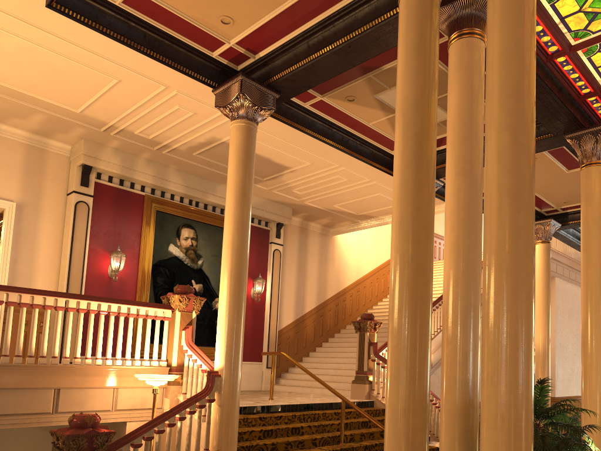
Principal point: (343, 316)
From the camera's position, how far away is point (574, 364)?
65.2 ft

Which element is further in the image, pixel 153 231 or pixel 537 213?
pixel 537 213

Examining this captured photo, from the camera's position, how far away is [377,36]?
227 inches

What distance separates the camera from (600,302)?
7.54 meters

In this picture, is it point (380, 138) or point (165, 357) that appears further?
point (380, 138)

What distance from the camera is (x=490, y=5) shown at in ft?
12.4

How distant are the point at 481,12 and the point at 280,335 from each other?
1000 cm

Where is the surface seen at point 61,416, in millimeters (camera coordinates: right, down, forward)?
(-3400, 1220, 6255)

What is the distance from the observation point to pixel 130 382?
684 cm

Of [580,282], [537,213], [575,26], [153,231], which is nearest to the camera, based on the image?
[575,26]

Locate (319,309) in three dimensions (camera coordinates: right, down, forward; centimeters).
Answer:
(-62, -20, 1496)

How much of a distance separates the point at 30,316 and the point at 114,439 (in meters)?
3.90

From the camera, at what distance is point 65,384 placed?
20.5 ft

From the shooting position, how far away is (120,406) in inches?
267

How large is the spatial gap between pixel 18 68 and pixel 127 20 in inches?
100

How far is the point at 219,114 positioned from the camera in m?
8.50

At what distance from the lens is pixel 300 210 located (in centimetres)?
1368

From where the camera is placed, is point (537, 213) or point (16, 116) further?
point (537, 213)

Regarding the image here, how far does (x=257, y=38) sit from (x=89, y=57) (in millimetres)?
2542

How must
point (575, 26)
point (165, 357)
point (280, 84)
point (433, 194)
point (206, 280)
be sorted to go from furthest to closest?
point (206, 280), point (165, 357), point (280, 84), point (575, 26), point (433, 194)

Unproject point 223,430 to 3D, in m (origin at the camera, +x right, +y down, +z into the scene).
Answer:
(-1.45, 1.42, 6.37)

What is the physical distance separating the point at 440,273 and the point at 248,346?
8.01 metres

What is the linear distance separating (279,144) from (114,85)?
117 inches
